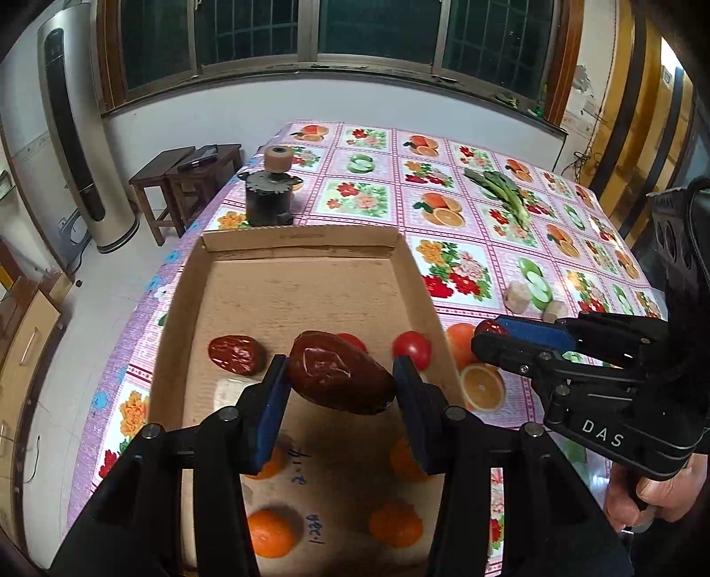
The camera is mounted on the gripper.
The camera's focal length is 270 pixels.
Point (x=573, y=312) appears at a camera distance of 26.1cm.
The cardboard tray at (x=417, y=284) has a depth from the camera of 23.4cm.
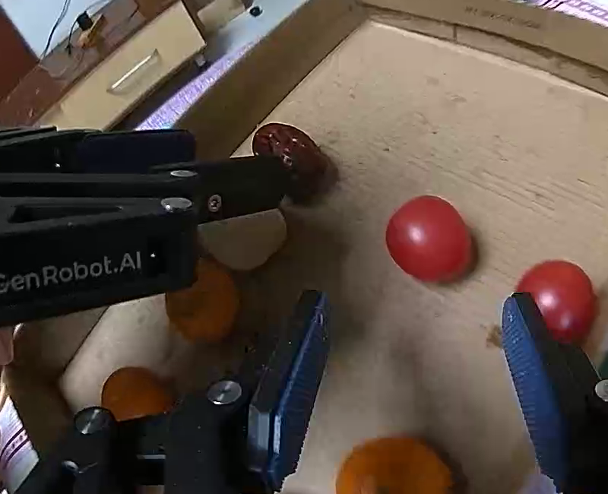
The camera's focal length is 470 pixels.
The tomato at (x=429, y=239) appears at a camera distance of 16.0cm.
Point (x=476, y=220) has a depth from the camera of 18.3cm.
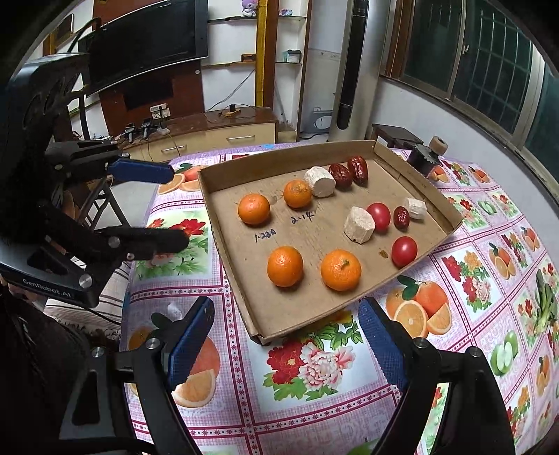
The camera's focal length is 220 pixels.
The shallow cardboard tray at (x=280, y=161) appears at a camera distance of 28.1cm.
Point (x=117, y=154) has a depth from the camera of 12.3cm.
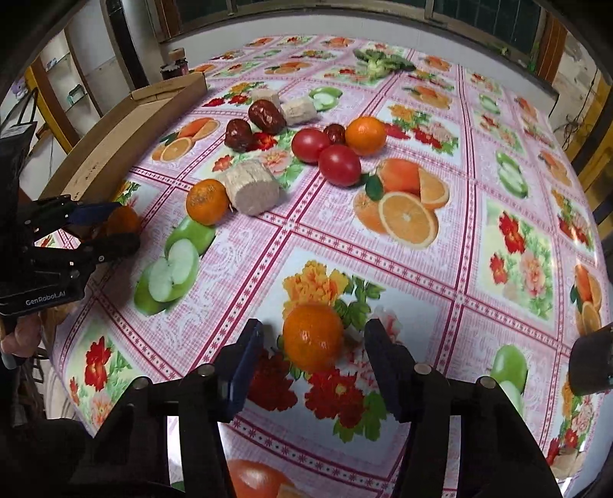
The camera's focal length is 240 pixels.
Point (x=452, y=142) appears at a camera distance of 20.1cm.
Point (x=202, y=368) has a depth from the camera of 7.5cm.
